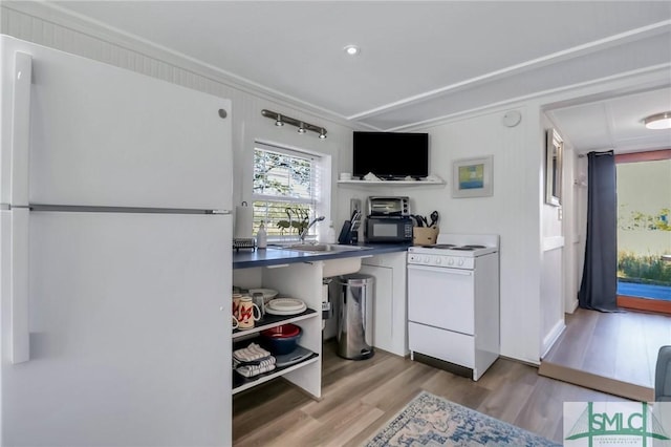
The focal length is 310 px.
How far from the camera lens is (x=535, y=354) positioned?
2.54 m

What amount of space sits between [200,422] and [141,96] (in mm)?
1345

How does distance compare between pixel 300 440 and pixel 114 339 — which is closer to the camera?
pixel 114 339

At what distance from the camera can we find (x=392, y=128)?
3.50m

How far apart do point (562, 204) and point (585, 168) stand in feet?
4.56

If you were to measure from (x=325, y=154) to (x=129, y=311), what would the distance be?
90.2 inches

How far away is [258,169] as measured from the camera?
2646 millimetres

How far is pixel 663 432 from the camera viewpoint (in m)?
1.13

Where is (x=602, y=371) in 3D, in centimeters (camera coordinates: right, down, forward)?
(206, 115, 239)

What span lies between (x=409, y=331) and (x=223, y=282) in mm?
1840

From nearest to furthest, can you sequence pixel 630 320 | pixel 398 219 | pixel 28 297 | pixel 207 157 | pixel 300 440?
1. pixel 28 297
2. pixel 207 157
3. pixel 300 440
4. pixel 398 219
5. pixel 630 320

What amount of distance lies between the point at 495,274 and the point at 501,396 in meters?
0.96

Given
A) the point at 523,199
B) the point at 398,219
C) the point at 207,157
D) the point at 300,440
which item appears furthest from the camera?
the point at 398,219

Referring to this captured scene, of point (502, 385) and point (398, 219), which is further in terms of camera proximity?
point (398, 219)

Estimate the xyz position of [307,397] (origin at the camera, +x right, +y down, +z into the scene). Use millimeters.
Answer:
(-187, 1169, 2082)

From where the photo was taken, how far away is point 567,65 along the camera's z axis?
207 centimetres

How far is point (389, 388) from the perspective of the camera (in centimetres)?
221

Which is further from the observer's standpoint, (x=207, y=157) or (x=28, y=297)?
(x=207, y=157)

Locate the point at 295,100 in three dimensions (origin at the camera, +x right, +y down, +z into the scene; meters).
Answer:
(-0.35, -1.06, 2.66)

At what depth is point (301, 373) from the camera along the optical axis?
2.17 meters

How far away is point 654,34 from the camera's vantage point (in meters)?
1.70

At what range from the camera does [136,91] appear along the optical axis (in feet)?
3.72

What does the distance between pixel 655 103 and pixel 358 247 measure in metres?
2.80
